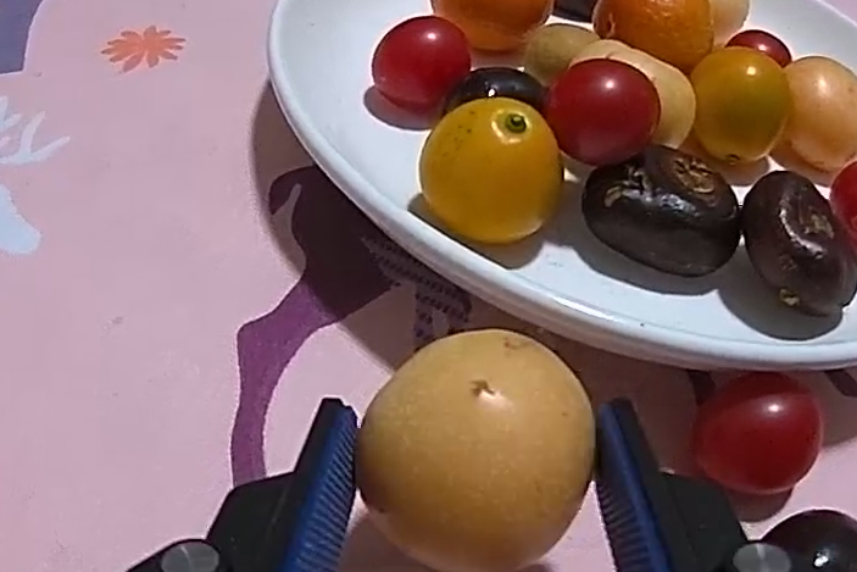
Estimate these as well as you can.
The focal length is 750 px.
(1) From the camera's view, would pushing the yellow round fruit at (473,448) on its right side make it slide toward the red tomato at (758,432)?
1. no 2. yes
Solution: 1. no
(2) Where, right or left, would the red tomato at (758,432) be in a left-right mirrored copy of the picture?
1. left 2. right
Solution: 1. left
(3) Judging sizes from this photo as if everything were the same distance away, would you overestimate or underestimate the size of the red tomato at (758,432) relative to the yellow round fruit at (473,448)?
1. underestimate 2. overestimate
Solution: 1. underestimate
